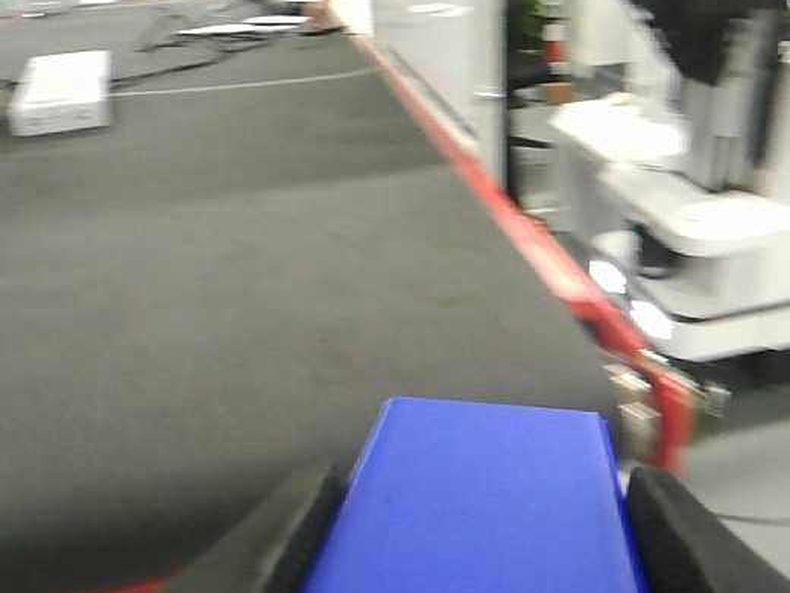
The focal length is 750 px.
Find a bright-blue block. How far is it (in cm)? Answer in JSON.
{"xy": [479, 555], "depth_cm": 9.5}
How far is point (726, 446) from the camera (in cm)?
175.7
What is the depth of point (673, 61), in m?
1.584
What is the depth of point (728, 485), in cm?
163.9
